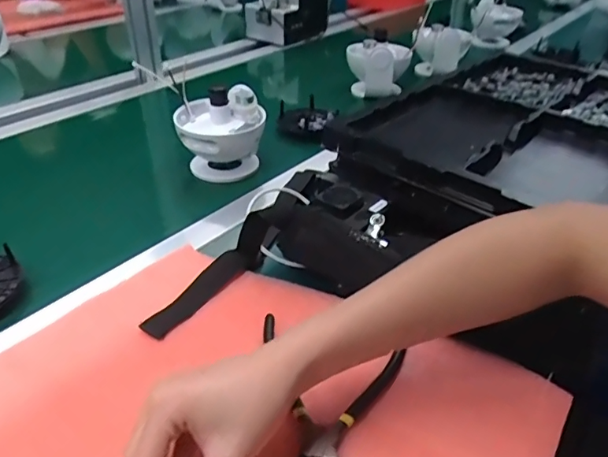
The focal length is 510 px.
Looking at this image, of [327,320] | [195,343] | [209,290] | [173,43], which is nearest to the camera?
[327,320]

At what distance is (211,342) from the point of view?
42.6cm

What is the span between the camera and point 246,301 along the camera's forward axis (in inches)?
18.42

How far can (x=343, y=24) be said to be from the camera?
4.569 feet

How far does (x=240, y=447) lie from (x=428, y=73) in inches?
38.61

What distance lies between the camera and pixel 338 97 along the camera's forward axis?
1042mm

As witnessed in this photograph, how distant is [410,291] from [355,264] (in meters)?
0.129

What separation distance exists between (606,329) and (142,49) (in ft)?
2.932

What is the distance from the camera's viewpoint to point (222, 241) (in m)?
0.654

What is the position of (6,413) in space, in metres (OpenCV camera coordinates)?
(-0.208, 0.129, 0.357)

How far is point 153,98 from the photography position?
1.066 meters

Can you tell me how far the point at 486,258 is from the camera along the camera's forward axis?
338mm

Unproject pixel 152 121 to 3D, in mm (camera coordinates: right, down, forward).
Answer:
(-320, -225, 1076)

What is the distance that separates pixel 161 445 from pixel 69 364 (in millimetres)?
155

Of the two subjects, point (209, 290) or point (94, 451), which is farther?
point (209, 290)

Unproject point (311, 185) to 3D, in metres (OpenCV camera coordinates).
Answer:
(0.010, -0.057, 0.675)

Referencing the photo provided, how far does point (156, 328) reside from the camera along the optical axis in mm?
436

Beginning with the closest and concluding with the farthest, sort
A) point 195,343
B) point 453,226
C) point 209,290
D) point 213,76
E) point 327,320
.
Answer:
point 327,320, point 195,343, point 209,290, point 453,226, point 213,76

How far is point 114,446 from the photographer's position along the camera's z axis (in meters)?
0.344

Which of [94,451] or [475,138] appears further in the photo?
[475,138]

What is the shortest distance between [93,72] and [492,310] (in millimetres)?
1677

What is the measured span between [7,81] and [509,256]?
4.055ft

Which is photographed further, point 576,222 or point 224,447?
point 576,222
